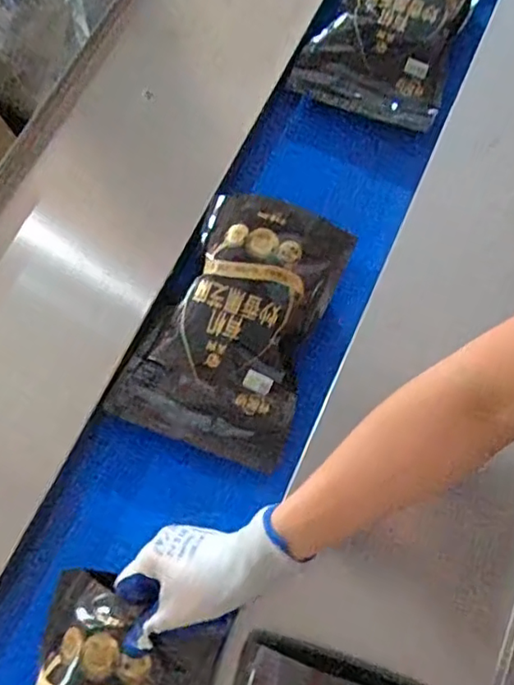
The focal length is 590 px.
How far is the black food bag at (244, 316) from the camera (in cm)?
59.0
